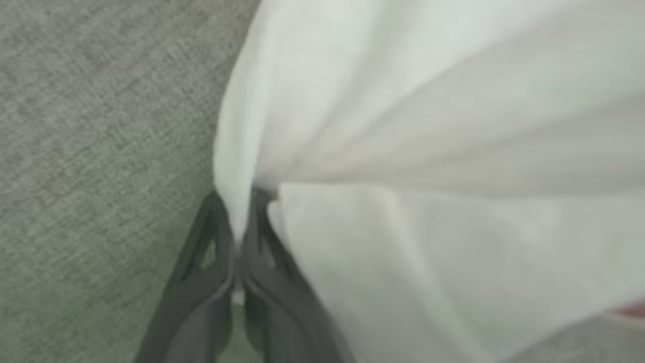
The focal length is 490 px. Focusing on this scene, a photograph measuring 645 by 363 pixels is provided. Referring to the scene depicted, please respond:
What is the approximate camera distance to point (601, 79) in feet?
0.326

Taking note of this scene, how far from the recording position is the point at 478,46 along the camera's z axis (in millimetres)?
96

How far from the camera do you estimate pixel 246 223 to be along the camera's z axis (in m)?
0.090

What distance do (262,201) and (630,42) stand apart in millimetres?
73

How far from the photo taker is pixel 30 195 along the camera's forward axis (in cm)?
8.6

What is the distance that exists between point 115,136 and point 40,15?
26mm

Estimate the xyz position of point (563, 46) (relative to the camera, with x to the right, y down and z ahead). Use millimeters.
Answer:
(43, -25, 98)

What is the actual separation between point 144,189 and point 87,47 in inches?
1.13

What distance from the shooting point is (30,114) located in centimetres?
8.3

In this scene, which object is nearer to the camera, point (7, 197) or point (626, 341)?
point (7, 197)

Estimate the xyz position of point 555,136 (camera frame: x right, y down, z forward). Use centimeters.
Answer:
(4.2, -0.8, 10.0)

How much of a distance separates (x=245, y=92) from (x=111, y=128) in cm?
2.6

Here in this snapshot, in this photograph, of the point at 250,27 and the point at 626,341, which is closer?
the point at 250,27

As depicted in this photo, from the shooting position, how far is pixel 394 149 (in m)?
0.097

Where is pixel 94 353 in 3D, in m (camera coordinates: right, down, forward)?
(-0.048, 0.037, 0.096)

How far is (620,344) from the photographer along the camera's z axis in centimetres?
11.3

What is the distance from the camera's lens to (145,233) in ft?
0.300

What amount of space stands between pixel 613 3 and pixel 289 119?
6.1 centimetres

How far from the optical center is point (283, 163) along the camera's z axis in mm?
95

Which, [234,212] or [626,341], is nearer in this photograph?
[234,212]

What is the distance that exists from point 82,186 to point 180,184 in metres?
0.019
